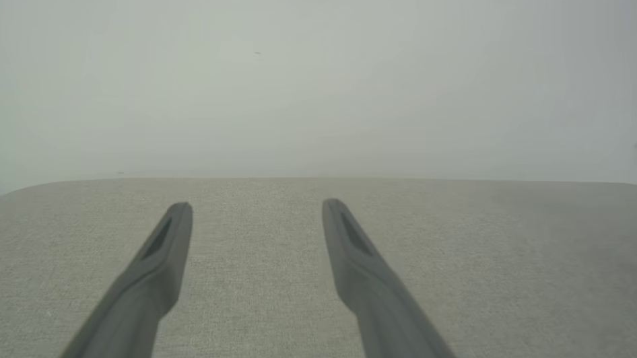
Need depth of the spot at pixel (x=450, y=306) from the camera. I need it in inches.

11.1 inches.

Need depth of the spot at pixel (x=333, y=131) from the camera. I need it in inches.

25.6 inches.

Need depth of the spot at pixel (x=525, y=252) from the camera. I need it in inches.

14.3 inches.

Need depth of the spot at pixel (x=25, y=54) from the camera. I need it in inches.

19.4 inches.

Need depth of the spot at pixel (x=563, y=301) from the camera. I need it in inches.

12.0 inches.

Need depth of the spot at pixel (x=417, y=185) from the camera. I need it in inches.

19.8 inches.

